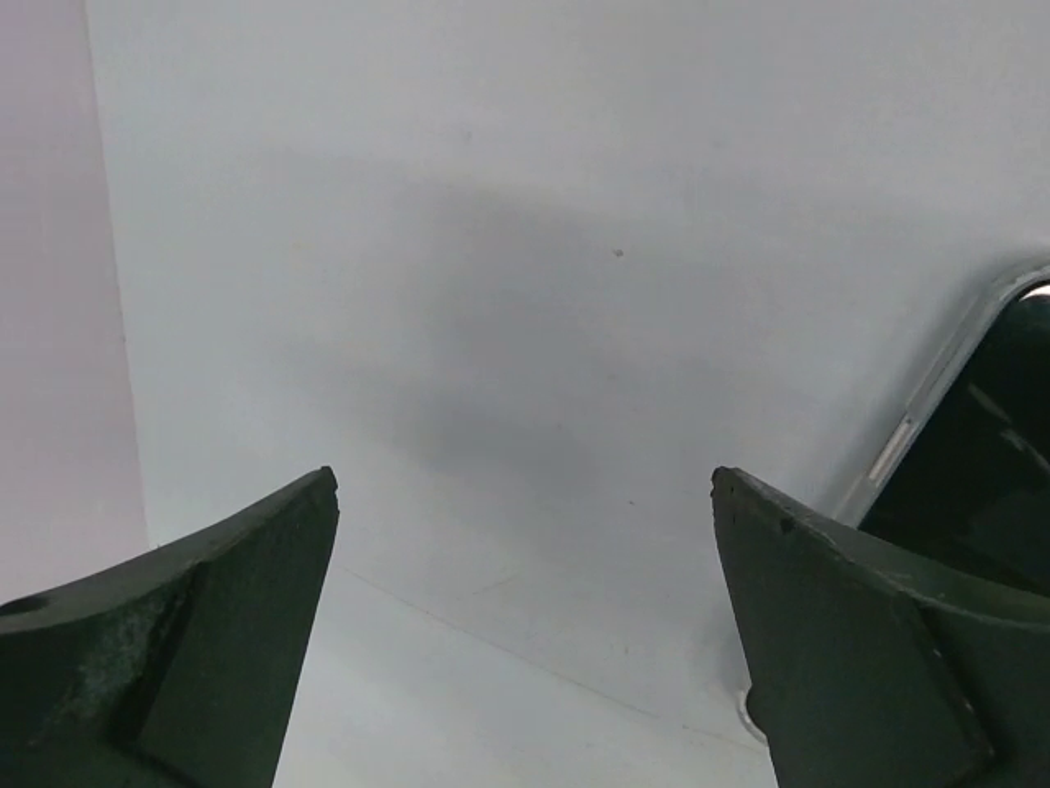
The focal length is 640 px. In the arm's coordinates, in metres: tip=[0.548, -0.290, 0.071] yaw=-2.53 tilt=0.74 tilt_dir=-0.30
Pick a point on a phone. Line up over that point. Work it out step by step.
Phone: pixel (954, 491)
Where the gripper would land: (606, 412)
Gap right in the image ≈ 0.089 m
Gap up in the image ≈ -0.004 m
Image right, in the arm's axes = (cos(yaw), sin(yaw)) = (cos(-2.53), sin(-2.53)) = (-0.819, -0.574)
Image up, in the arm's axes = (-sin(yaw), cos(yaw)) = (0.574, -0.819)
Move = gap right × image right + gap up × image up = 0.089 × (-0.819, -0.574) + (-0.004) × (0.574, -0.819) = (-0.075, -0.048) m
Target = tip + move = (0.548, -0.290) + (-0.075, -0.048) = (0.473, -0.338) m
Distance to move = √((-0.075)² + (-0.048)²) = 0.089 m
Already lined up (within 0.02 m)? 0.089 ≥ 0.02, so no
